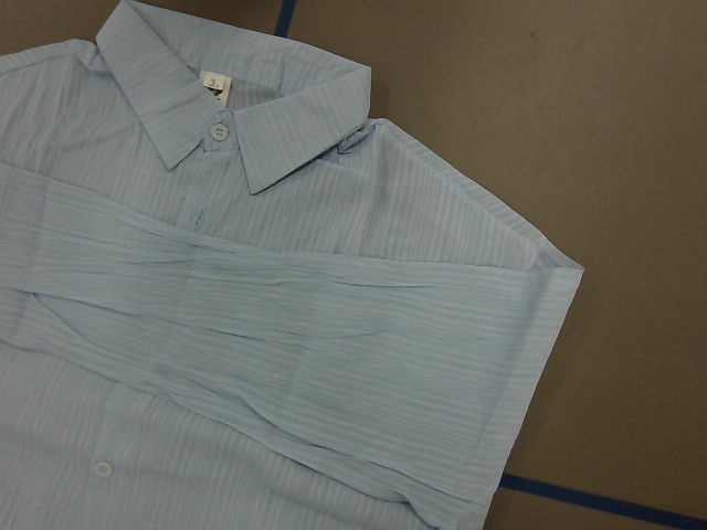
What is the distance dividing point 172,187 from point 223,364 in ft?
0.448

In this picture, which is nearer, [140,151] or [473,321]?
[473,321]

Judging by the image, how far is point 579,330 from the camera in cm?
35.7

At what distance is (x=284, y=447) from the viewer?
13.82 inches

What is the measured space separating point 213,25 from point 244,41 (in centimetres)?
2.8

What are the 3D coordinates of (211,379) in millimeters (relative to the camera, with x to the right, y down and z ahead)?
(-101, 82, 360)

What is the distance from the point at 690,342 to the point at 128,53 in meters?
0.457

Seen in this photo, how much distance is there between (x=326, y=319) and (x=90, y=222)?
18.9cm

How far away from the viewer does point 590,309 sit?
359mm

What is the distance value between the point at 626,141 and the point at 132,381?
1.295ft

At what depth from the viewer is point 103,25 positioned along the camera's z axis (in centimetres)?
38.9

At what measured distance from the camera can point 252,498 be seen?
0.349m

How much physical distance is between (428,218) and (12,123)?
12.72 inches

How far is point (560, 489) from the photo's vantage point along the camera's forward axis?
1.137 feet

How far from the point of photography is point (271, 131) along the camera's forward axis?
377 millimetres

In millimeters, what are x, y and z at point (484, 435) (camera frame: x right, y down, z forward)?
(86, 115, 341)

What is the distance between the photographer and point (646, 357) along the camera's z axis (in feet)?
1.160

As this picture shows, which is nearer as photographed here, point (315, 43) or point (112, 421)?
point (112, 421)

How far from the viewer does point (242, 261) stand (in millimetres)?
369

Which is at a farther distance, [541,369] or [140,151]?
[140,151]

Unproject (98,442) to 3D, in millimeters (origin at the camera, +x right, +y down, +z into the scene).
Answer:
(-179, 125, 357)
